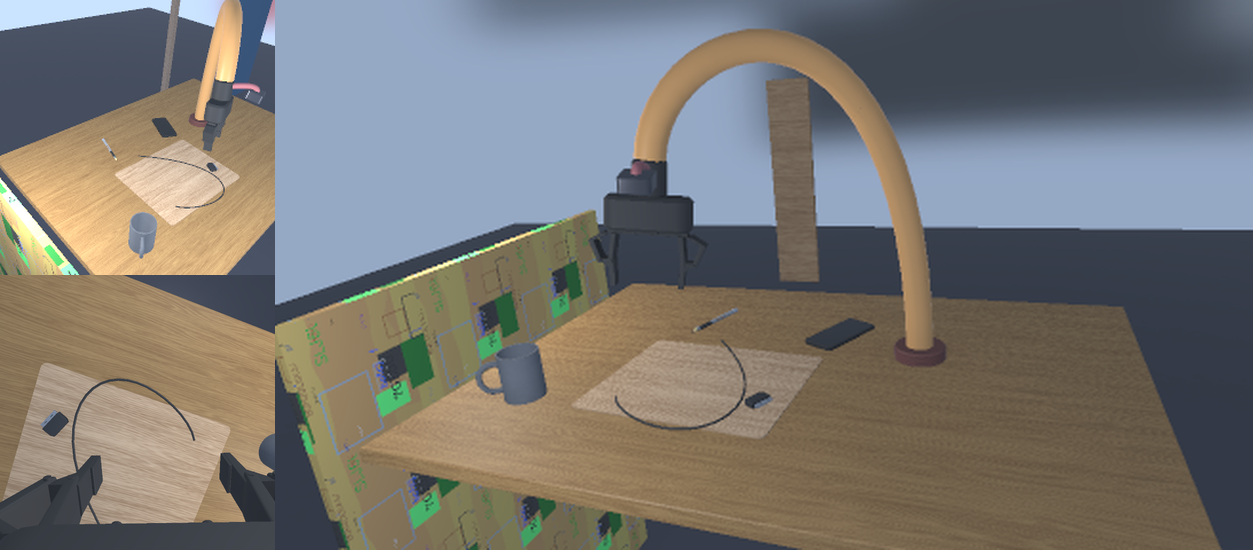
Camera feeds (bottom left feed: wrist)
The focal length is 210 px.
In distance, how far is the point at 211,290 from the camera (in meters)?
1.117

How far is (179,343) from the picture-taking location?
35.0 centimetres

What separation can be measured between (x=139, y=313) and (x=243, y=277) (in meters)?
1.140

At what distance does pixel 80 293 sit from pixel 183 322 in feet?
0.563

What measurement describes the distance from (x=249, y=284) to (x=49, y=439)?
1.333 m

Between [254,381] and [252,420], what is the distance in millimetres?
74

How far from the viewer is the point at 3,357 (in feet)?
1.139

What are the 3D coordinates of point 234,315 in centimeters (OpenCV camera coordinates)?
(55.8, -55.7, 114.1)

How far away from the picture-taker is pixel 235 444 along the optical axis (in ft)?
1.256

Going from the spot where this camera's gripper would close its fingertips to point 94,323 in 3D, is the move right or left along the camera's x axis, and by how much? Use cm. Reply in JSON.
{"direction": "left", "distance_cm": 8.7}

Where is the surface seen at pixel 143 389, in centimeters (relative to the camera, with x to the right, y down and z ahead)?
(1.0, -4.1, 36.1)

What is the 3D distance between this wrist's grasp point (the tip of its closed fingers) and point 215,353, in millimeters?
271

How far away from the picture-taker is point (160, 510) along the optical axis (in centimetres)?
39.6

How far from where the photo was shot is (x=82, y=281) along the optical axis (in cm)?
33.2

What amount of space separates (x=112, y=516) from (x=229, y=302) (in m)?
1.241

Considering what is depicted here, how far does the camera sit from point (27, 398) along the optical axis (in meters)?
0.358

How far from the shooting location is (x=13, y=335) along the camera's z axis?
1.124 ft

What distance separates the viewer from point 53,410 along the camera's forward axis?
35.3 centimetres

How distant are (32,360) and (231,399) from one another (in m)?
0.350

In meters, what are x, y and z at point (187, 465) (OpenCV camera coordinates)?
(0.096, 0.101, 0.383)
